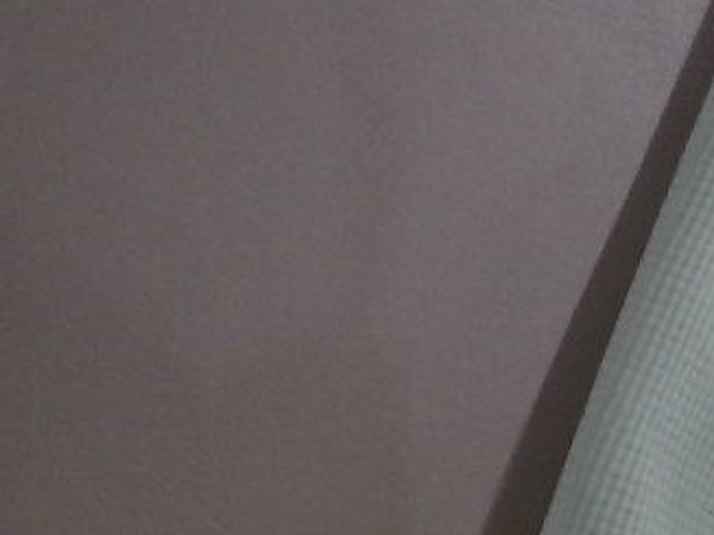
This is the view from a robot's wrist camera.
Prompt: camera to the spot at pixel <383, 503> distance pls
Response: 0.162 meters.

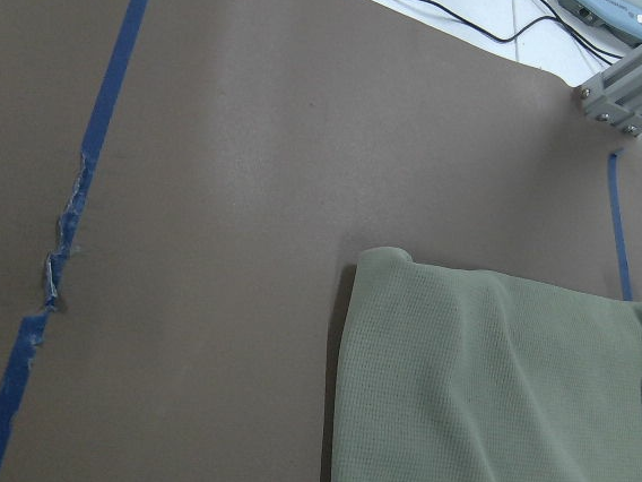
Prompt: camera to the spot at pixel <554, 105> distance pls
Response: 0.455 meters.

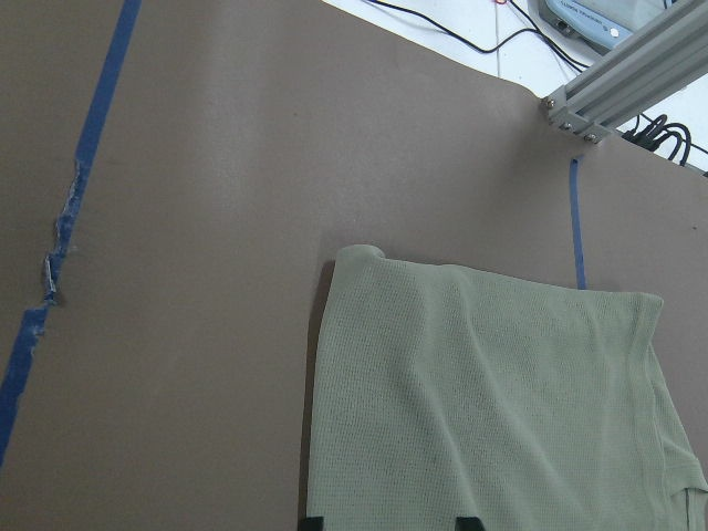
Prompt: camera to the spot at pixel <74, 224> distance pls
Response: 0.282 meters.

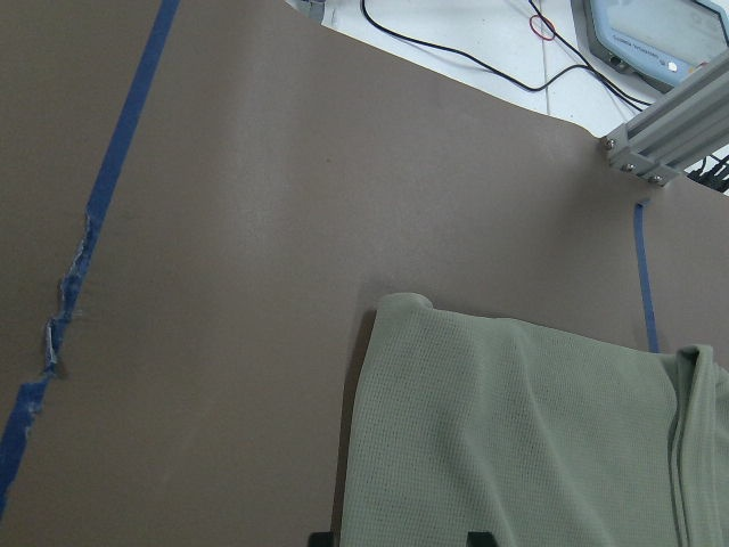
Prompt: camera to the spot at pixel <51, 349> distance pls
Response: 0.243 meters.

